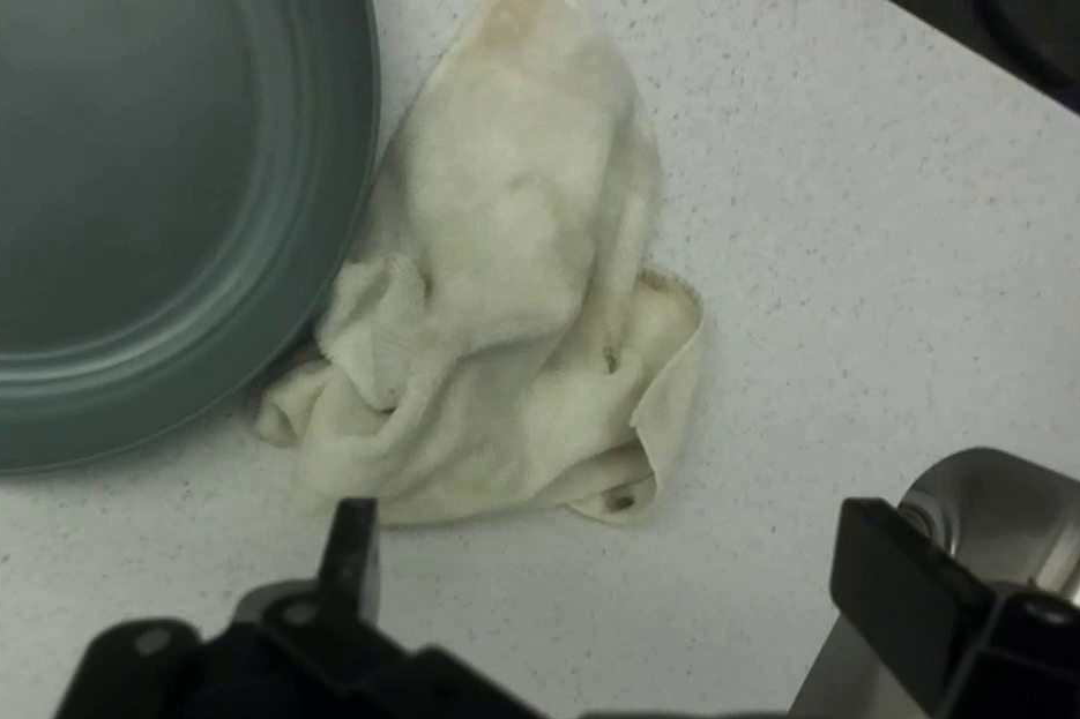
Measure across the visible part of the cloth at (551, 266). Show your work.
Real size ~ 18.5 cm
Edges: (423, 525), (637, 95)
Size in pixels = sqrt((637 - 423)**2 + (525 - 95)**2) = 480 px
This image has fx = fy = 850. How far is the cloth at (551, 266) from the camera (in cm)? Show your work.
Depth = focal length * real size / size in pixels = 850 * 18.5 / 480 = 32.8 cm
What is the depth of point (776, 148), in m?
0.353
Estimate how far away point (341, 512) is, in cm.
14.8
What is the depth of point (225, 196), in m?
0.302
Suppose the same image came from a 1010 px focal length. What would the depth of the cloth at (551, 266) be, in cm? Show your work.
Depth = focal length * real size / size in pixels = 1010 * 18.5 / 480 = 38.9 cm
